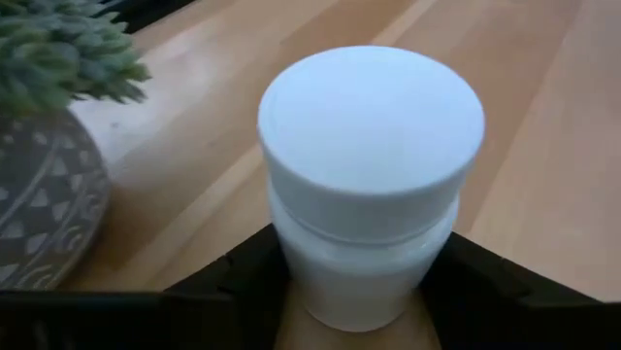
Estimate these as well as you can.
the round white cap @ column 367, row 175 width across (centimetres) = 3.4
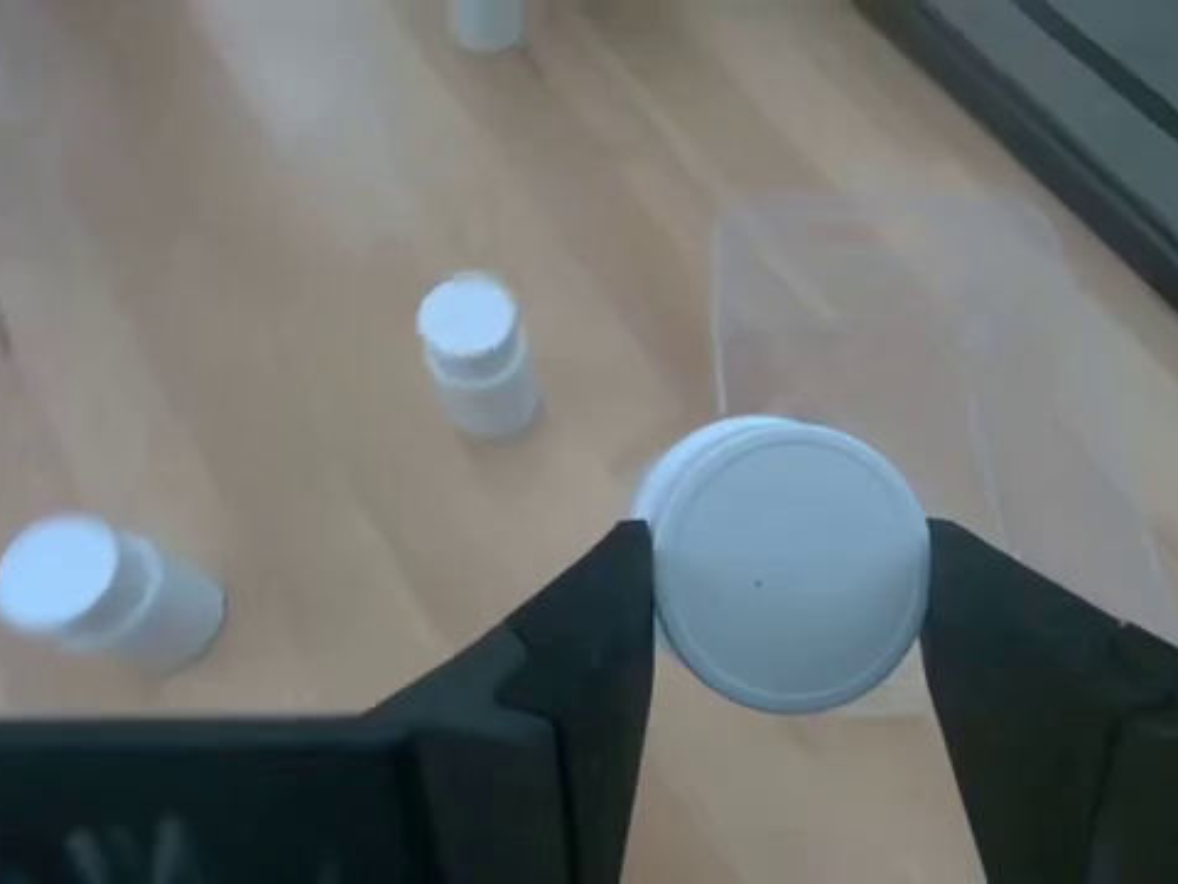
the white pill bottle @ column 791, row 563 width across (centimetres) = 3.4
